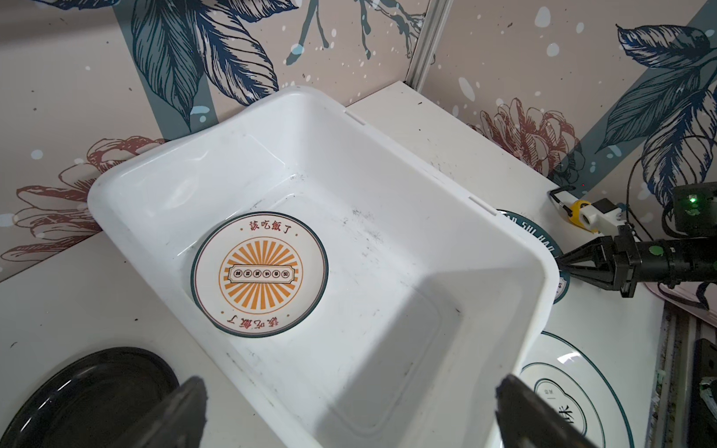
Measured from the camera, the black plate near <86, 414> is 294 millimetres away.
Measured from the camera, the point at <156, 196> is 338 millimetres away.
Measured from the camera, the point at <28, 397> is 297 millimetres away.
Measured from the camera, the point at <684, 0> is 466 millimetres away.
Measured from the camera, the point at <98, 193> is 278 millimetres away.
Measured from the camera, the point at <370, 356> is 385 millimetres away.
